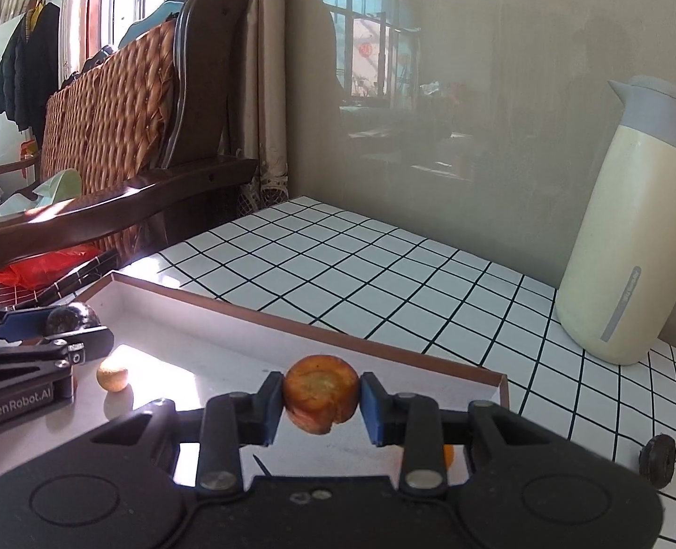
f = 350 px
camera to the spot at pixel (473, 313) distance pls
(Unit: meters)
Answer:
0.326 meters
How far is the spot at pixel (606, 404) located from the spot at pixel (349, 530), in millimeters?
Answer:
300 millimeters
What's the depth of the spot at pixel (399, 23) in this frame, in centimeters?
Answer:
39.5 centimeters
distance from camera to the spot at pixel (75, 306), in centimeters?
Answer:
17.0 centimeters
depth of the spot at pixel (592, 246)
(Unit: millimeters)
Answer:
263 millimeters
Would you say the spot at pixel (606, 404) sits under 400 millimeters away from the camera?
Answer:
yes
